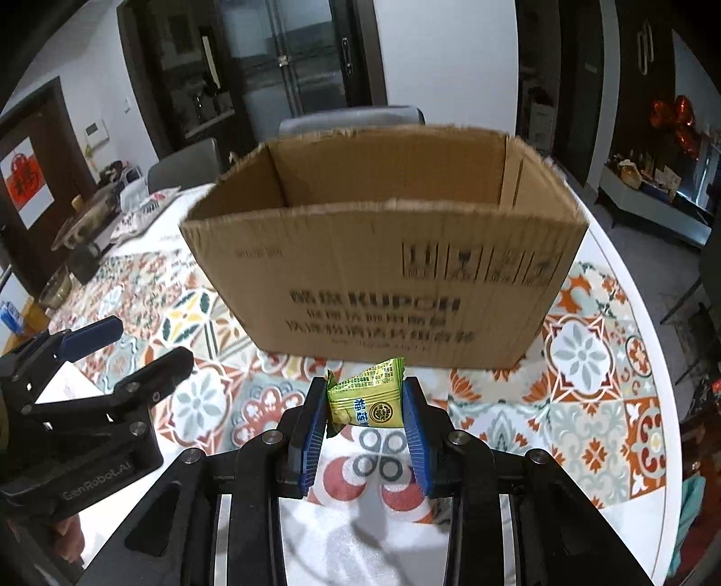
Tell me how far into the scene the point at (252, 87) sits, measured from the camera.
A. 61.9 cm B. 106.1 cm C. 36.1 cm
B
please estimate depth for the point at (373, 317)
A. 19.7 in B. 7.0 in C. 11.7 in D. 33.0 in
B
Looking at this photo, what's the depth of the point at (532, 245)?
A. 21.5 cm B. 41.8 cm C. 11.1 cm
C
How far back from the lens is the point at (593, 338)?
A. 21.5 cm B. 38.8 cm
A
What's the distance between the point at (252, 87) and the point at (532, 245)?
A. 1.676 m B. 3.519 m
A
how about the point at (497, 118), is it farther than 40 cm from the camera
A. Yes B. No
A
